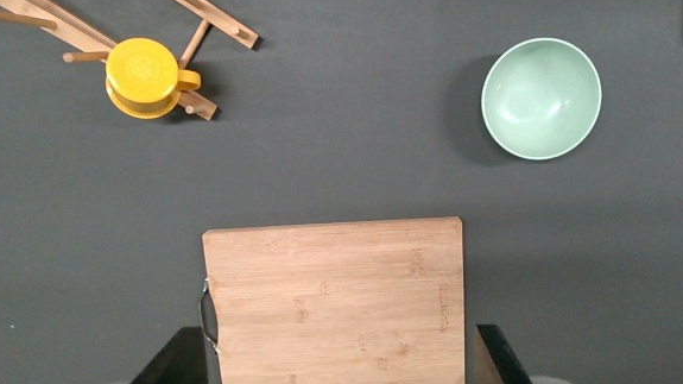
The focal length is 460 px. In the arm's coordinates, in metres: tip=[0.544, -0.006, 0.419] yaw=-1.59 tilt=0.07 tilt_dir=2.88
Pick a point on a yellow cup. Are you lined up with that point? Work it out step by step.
Yellow cup: at (146, 81)
Going straight down, the gripper lands at: (368, 178)
Offset right in the image ≈ -0.217 m
Offset up in the image ≈ 0.119 m
Image right, in the arm's axes = (cos(yaw), sin(yaw)) = (cos(-1.59), sin(-1.59)) = (-0.019, -1.000)
Image up, in the arm's axes = (-sin(yaw), cos(yaw)) = (1.000, -0.019)
Move = offset right × image right + offset up × image up = -0.217 × (-0.019, -1.000) + 0.119 × (1.000, -0.019) = (0.123, 0.215) m
Target = tip + move = (0.544, -0.006) + (0.123, 0.215) = (0.667, 0.209) m
Distance to move = √(0.123² + 0.215²) = 0.248 m
Lined up (within 0.02 m)? 0.248 ≥ 0.02, so no
